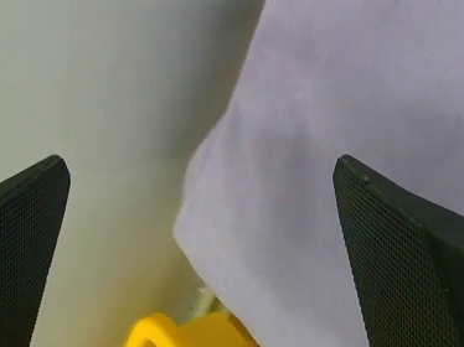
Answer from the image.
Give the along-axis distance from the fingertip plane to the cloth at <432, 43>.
3.7 centimeters
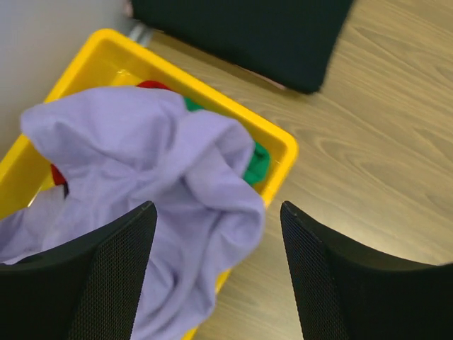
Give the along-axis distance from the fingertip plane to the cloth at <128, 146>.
8.1 centimeters
